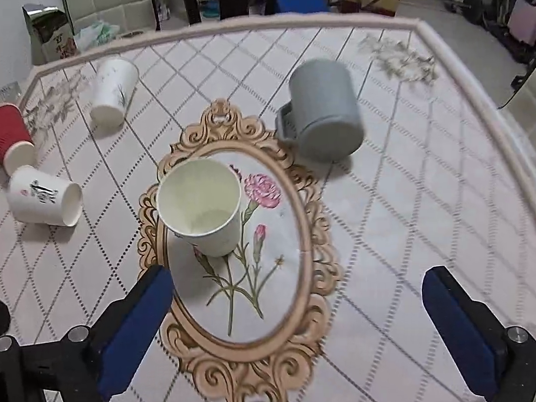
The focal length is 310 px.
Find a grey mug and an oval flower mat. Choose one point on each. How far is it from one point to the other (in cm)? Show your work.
Grey mug: at (324, 116), depth ≈ 31.9 cm
Oval flower mat: at (279, 271), depth ≈ 30.1 cm
Difference in the image plane ≈ 16.6 cm
Depth difference = 31.9 - 30.1 = 1.8 cm
Total distance = sqrt(difference in the image plane^2 + depth difference^2) = sqrt(16.6^2 + 1.8^2) = 16.7 cm
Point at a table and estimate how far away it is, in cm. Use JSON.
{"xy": [399, 221], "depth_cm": 33.9}
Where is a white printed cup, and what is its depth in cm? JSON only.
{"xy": [44, 201], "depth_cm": 26.3}
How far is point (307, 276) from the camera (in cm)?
30.0
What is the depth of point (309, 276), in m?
0.300
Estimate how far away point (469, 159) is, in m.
0.398
